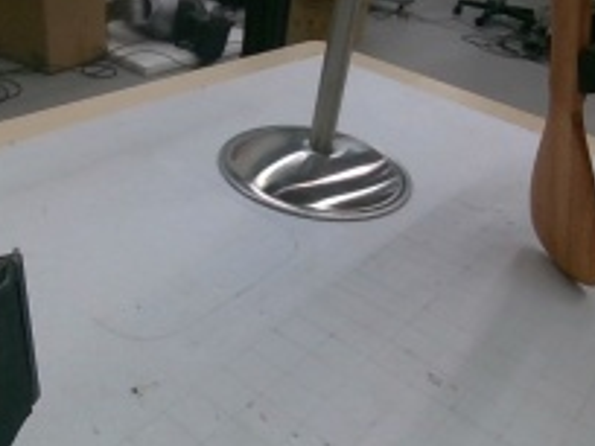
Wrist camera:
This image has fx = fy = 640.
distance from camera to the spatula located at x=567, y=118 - 34.4cm
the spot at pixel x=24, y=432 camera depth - 25.5cm
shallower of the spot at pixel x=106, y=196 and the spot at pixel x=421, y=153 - the spot at pixel x=106, y=196
